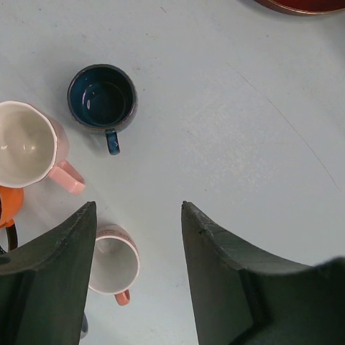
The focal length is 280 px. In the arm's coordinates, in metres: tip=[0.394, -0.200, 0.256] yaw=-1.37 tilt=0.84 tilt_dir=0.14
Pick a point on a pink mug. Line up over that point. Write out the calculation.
Pink mug: at (19, 143)
Where the gripper would land: (129, 180)
Error right in the image ~ -0.147 m
Error up in the image ~ 0.050 m
Image right, in the arm's axes = (cos(yaw), sin(yaw)) = (cos(-1.37), sin(-1.37)) = (0.199, -0.980)
Image up, in the arm's axes = (-sin(yaw), cos(yaw)) = (0.980, 0.199)
Move = error right * image right + error up * image up = -0.147 * (0.199, -0.980) + 0.050 * (0.980, 0.199) = (0.020, 0.154) m
Goal = tip + move = (0.394, -0.200) + (0.020, 0.154) = (0.414, -0.046) m
Length of the move = sqrt(0.020**2 + 0.154**2) = 0.155 m
Lined up already (within 0.02 m)? 0.155 >= 0.02, so no
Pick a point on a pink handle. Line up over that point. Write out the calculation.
Pink handle: at (122, 297)
Where the gripper would land: (129, 180)
Error right in the image ~ -0.011 m
Error up in the image ~ -0.135 m
Image right, in the arm's axes = (cos(yaw), sin(yaw)) = (cos(-1.37), sin(-1.37)) = (0.199, -0.980)
Image up, in the arm's axes = (-sin(yaw), cos(yaw)) = (0.980, 0.199)
Move = error right * image right + error up * image up = -0.011 * (0.199, -0.980) + (-0.135) * (0.980, 0.199) = (-0.134, -0.016) m
Goal = tip + move = (0.394, -0.200) + (-0.134, -0.016) = (0.260, -0.216) m
Length of the move = sqrt((-0.134)**2 + (-0.016)**2) = 0.135 m
Lined up already (within 0.02 m)? 0.135 >= 0.02, so no
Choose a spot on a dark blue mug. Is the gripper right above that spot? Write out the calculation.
Dark blue mug: at (102, 96)
Where the gripper would land: (129, 180)
Error right in the image ~ -0.036 m
Error up in the image ~ 0.112 m
Image right, in the arm's axes = (cos(yaw), sin(yaw)) = (cos(-1.37), sin(-1.37)) = (0.199, -0.980)
Image up, in the arm's axes = (-sin(yaw), cos(yaw)) = (0.980, 0.199)
Move = error right * image right + error up * image up = -0.036 * (0.199, -0.980) + 0.112 * (0.980, 0.199) = (0.103, 0.058) m
Goal = tip + move = (0.394, -0.200) + (0.103, 0.058) = (0.497, -0.142) m
Length of the move = sqrt(0.103**2 + 0.058**2) = 0.118 m
Lined up (within 0.02 m)? 0.118 >= 0.02, so no
